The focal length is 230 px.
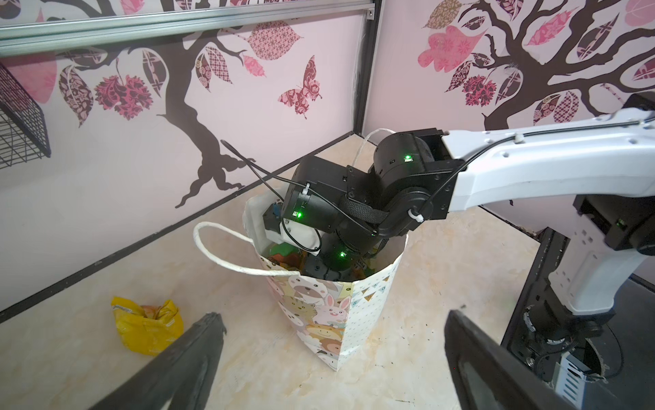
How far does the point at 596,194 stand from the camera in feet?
0.867

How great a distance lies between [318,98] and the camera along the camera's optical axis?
0.825 m

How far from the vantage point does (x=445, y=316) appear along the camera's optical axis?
0.493 meters

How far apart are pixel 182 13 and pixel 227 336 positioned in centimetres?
58.3

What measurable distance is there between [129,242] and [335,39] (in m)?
0.808

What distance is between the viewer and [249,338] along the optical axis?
1.465 feet

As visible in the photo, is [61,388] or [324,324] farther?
[61,388]

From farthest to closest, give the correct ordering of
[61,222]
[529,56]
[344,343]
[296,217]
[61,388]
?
[529,56] > [61,222] > [61,388] > [344,343] > [296,217]

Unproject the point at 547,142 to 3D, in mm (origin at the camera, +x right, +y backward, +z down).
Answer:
(183, -192, -41)

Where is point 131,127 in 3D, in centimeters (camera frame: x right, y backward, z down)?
(-42.2, -48.4, -13.4)

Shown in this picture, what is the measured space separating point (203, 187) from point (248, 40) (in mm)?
387

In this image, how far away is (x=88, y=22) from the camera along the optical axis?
1.165 feet

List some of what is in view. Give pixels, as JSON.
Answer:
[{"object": "cord handles", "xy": [250, 271]}]

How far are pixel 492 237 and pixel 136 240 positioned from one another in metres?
0.962

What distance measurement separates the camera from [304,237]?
12.10 inches

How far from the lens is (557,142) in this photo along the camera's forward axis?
7.54 inches

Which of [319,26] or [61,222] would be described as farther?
[319,26]

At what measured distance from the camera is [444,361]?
43.8 cm
